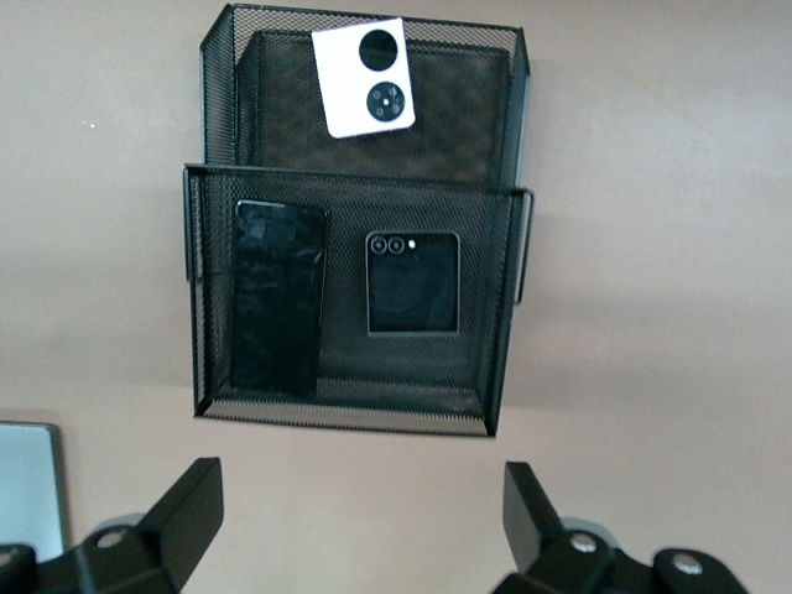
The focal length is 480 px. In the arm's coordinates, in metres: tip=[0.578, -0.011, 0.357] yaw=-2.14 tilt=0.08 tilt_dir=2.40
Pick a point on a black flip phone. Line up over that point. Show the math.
Black flip phone: pixel (411, 265)
Going straight down, the gripper lands at: (386, 322)
Error right in the image ≈ 0.020 m
Error up in the image ≈ 0.045 m
Image right, in the arm's axes = (cos(yaw), sin(yaw)) = (cos(-2.14), sin(-2.14)) = (-0.539, -0.842)
Image up, in the arm's axes = (-sin(yaw), cos(yaw)) = (0.842, -0.539)
Move = error right × image right + error up × image up = 0.020 × (-0.539, -0.842) + 0.045 × (0.842, -0.539) = (0.027, -0.041) m
Goal = tip + move = (0.578, -0.011) + (0.027, -0.041) = (0.605, -0.052) m
Length of the move = √(0.027² + (-0.041)²) = 0.049 m
Already lined up (within 0.02 m)? 0.049 ≥ 0.02, so no
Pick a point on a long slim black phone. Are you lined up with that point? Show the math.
Long slim black phone: pixel (281, 238)
Going straight down, the gripper lands at: (386, 322)
Error right in the image ≈ -0.079 m
Error up in the image ≈ 0.067 m
Image right, in the arm's axes = (cos(yaw), sin(yaw)) = (cos(-2.14), sin(-2.14)) = (-0.539, -0.842)
Image up, in the arm's axes = (-sin(yaw), cos(yaw)) = (0.842, -0.539)
Move = error right × image right + error up × image up = -0.079 × (-0.539, -0.842) + 0.067 × (0.842, -0.539) = (0.099, 0.030) m
Goal = tip + move = (0.578, -0.011) + (0.099, 0.030) = (0.677, 0.019) m
Length of the move = √(0.099² + 0.030²) = 0.103 m
Lined up (within 0.02 m)? 0.103 ≥ 0.02, so no
